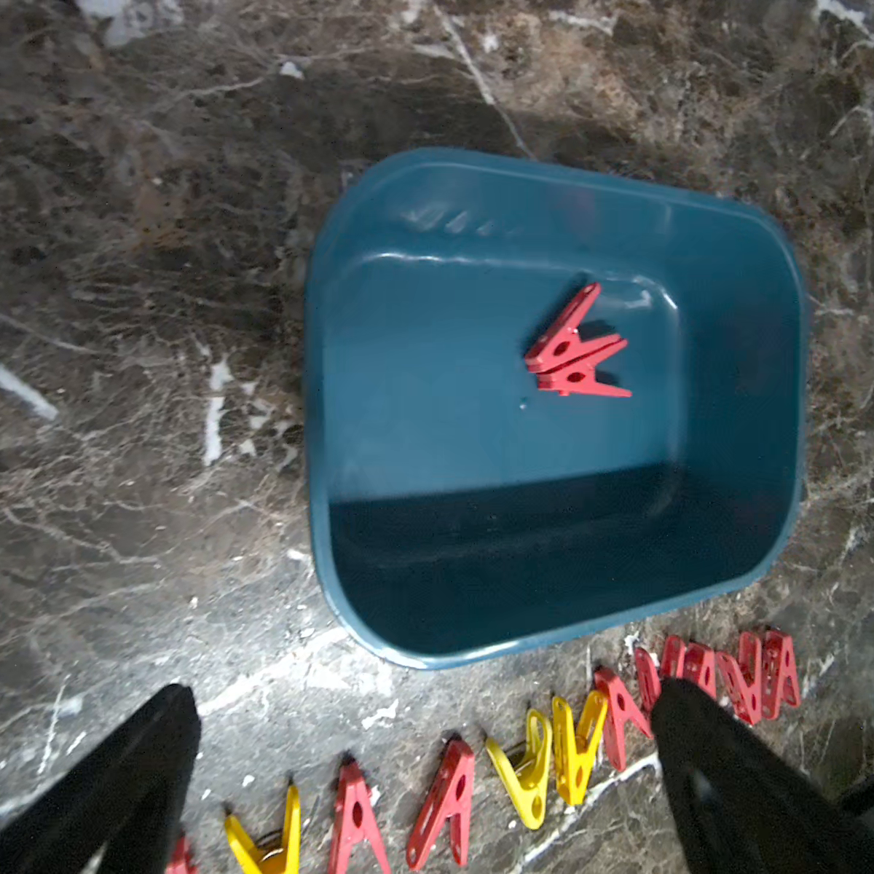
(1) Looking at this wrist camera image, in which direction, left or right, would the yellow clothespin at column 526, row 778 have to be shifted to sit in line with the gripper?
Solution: Left
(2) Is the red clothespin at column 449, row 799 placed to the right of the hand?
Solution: Yes
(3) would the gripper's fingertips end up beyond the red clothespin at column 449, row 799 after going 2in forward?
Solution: No
